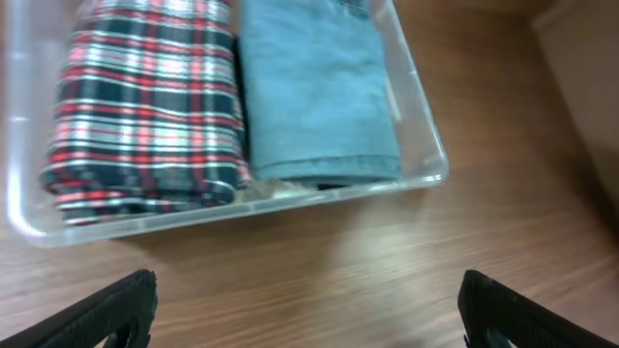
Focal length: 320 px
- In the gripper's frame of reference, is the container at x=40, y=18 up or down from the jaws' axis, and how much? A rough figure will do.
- It's 7cm up in the gripper's frame.
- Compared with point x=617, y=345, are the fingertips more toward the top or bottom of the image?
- The fingertips are closer to the top edge than point x=617, y=345.
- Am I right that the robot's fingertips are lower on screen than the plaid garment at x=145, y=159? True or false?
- True.
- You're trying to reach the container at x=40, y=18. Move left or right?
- Hmm, left.
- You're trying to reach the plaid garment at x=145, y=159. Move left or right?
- Hmm, left.
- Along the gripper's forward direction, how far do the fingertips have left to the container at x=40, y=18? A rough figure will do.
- Roughly 23cm.
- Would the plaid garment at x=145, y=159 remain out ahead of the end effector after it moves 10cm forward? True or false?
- true
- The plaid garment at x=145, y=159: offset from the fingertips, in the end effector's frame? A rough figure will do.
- You'd move 13cm left, 2cm down and 15cm forward.
